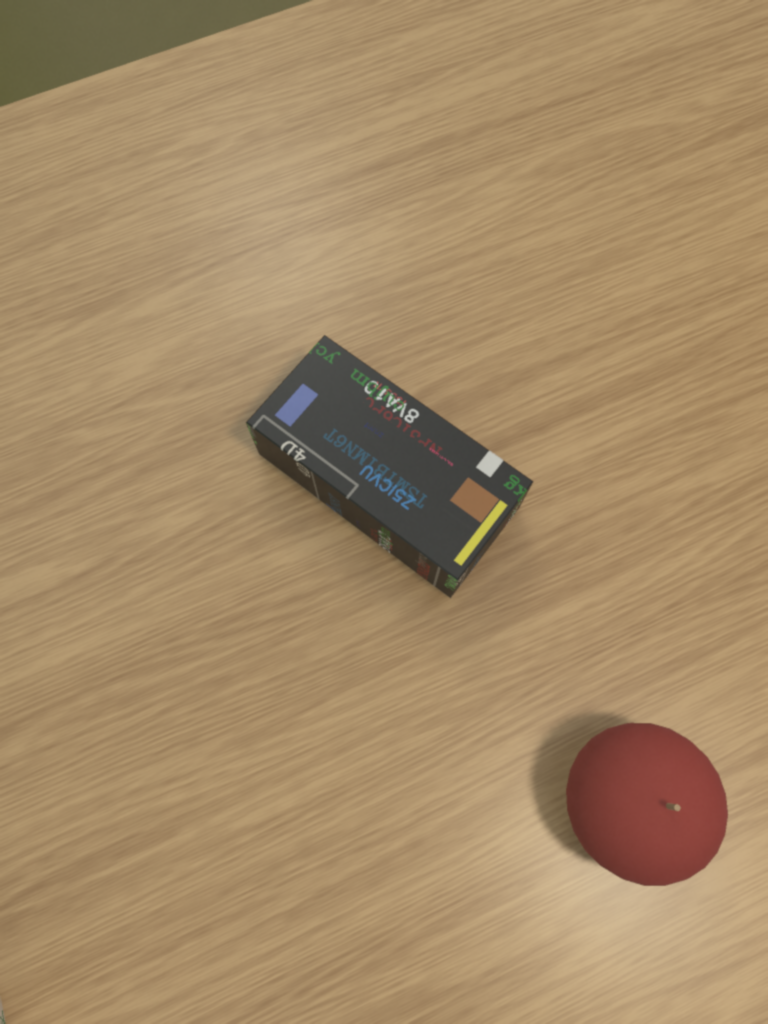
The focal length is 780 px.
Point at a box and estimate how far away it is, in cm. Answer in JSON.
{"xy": [388, 464], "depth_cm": 39.6}
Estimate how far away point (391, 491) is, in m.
0.391
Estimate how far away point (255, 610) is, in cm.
42.1
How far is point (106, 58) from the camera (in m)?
1.622
